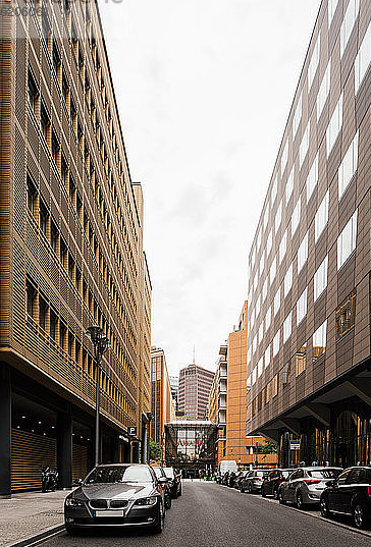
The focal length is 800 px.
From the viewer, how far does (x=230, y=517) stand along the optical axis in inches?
801

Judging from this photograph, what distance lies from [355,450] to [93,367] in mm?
14684

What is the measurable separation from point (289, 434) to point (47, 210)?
42751mm

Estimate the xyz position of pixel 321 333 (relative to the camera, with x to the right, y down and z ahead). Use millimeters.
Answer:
(6614, 2922, 38798)

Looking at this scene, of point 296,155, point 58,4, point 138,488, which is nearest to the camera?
point 138,488

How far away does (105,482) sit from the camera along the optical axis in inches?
619

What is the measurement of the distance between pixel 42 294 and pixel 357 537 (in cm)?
1582

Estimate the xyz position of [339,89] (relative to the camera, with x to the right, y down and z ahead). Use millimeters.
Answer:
(6779, -8100, 34985)

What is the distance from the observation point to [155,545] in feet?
42.2

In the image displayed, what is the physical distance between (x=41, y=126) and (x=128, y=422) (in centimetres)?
4703

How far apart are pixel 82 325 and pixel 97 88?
48.3 ft

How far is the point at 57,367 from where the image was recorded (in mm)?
30406

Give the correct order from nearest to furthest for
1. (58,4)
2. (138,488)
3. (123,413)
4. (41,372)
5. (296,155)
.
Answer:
(138,488) < (41,372) < (58,4) < (296,155) < (123,413)

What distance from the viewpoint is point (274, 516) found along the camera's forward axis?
2131 cm

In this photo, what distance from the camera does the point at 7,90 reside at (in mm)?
23056

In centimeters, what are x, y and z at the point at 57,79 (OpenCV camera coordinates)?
(-513, -777, 3193)

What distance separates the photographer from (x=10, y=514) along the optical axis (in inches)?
706

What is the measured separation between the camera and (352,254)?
31463 mm

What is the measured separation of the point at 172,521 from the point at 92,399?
22.6 metres

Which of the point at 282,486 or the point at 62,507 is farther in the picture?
the point at 282,486

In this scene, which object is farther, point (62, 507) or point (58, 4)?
point (58, 4)

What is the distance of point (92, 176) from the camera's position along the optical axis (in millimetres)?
43167

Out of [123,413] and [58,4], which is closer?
[58,4]
